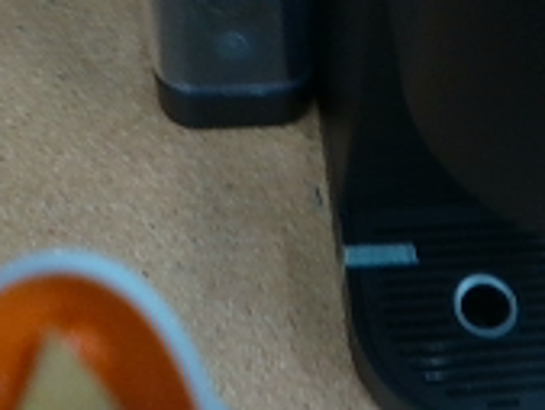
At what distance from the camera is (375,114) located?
0.378 meters

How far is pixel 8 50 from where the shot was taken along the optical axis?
51.8cm

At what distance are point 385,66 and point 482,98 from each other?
125 mm

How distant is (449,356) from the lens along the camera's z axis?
0.412 m

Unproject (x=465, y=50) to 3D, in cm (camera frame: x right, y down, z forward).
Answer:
(4.4, -3.5, 22.6)

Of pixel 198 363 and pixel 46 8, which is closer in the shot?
pixel 198 363

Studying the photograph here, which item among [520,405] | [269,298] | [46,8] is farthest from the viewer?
[46,8]

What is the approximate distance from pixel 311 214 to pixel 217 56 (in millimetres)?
85

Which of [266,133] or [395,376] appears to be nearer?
[395,376]

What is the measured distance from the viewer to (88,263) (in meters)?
0.458

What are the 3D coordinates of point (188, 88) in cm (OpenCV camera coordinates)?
(-3.9, -5.4, 47.5)

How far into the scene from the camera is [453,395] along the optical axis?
1.324 ft

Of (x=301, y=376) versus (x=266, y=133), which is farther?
(x=266, y=133)

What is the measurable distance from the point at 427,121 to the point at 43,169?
10.67 inches

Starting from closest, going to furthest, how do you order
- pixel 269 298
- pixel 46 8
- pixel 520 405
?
pixel 520 405
pixel 269 298
pixel 46 8

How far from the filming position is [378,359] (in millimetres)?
411

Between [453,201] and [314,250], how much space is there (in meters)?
0.070

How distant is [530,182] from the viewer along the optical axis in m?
0.237

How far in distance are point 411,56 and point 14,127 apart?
0.285 meters

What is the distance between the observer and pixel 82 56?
0.517m

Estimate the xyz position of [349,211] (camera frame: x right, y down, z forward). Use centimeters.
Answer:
(3.5, 0.3, 44.4)

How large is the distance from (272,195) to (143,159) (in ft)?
0.212

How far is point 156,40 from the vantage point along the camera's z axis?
45.5 cm
